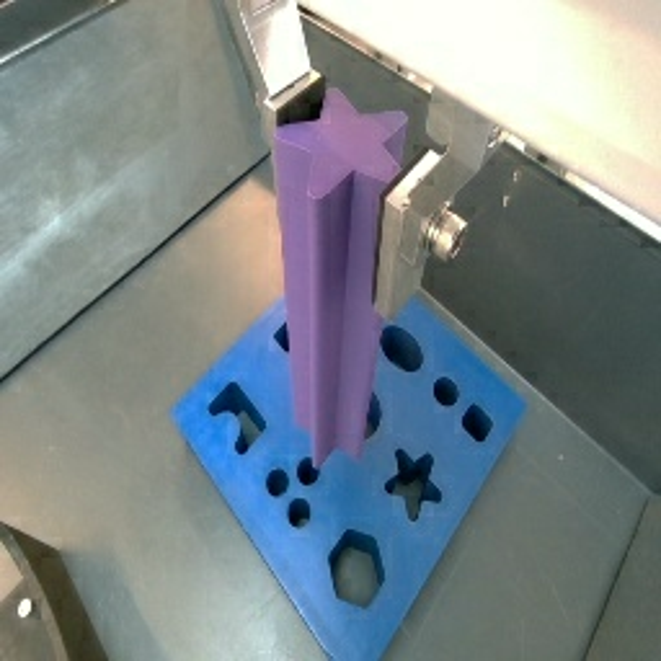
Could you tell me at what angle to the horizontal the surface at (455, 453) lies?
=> about 1 deg
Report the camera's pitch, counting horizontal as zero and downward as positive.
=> about 56 deg
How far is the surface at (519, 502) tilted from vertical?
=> about 90 deg
